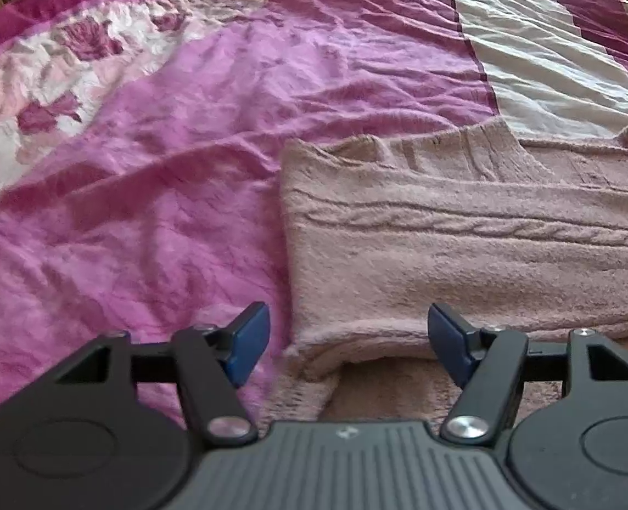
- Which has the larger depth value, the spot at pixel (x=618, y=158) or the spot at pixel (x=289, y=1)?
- The spot at pixel (x=289, y=1).
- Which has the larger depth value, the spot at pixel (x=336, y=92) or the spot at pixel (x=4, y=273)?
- The spot at pixel (x=336, y=92).
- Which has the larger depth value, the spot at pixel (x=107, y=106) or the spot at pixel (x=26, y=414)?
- The spot at pixel (x=107, y=106).
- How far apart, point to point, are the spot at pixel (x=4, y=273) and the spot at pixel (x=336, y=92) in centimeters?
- 34.3 cm.
